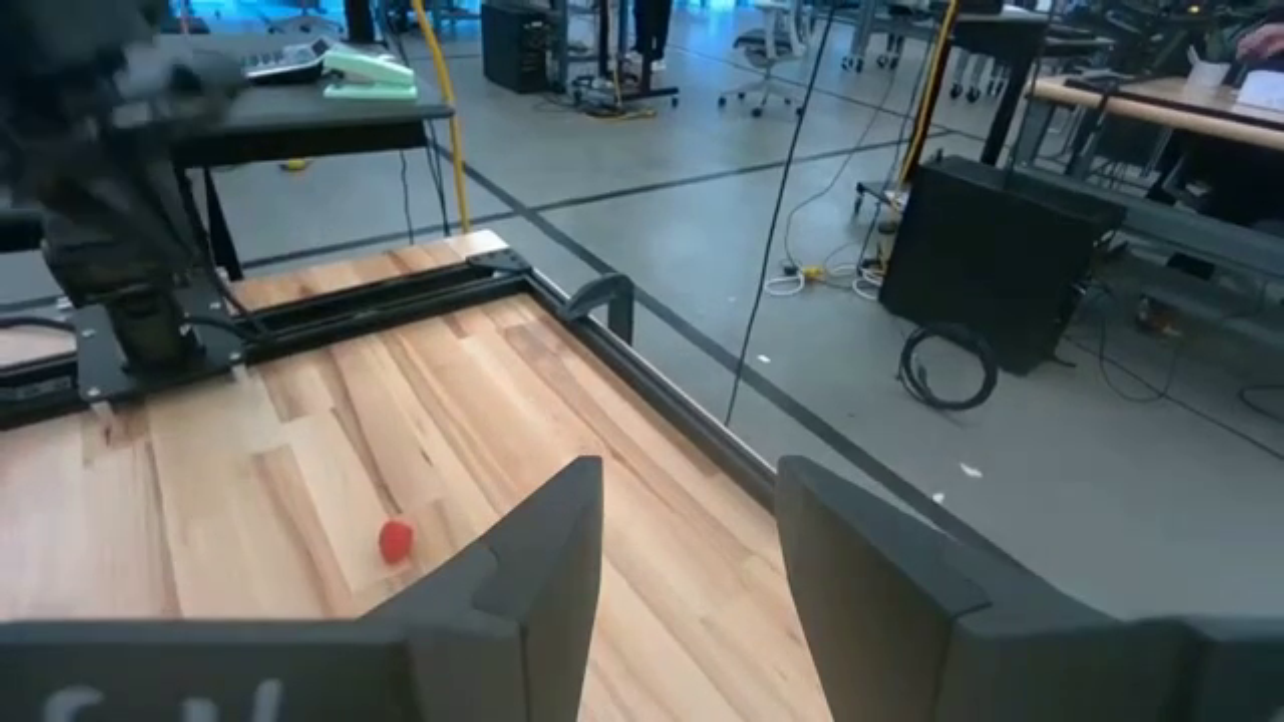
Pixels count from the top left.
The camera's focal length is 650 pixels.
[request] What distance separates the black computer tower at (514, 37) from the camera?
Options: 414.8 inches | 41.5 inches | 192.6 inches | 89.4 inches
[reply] 192.6 inches
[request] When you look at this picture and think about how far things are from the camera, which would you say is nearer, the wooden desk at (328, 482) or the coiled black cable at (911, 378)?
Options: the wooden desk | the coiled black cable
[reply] the wooden desk
